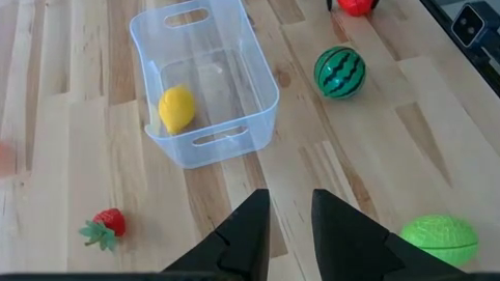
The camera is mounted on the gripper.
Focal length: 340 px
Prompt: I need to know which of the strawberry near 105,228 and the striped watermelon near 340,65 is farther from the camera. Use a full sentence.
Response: Looking at the strawberry near 105,228 and the striped watermelon near 340,65, the one further back is the striped watermelon.

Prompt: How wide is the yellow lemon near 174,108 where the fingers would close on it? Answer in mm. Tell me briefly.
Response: The width of the yellow lemon near 174,108 is 44mm.

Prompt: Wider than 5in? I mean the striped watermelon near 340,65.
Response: no

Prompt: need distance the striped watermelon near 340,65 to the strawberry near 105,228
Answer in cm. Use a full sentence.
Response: The distance from the striped watermelon near 340,65 to the strawberry near 105,228 is 31.0cm.

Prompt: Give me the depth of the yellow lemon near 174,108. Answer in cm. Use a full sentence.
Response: The yellow lemon near 174,108 appears at a camera distance of 39.3cm.

